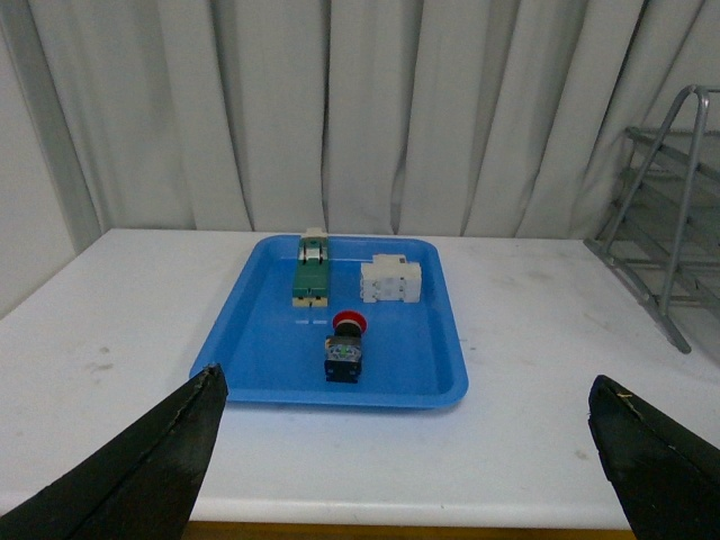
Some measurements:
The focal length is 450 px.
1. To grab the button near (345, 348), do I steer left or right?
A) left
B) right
A) left
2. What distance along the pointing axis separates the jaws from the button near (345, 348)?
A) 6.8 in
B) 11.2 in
B) 11.2 in
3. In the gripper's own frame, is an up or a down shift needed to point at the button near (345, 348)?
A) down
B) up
A) down
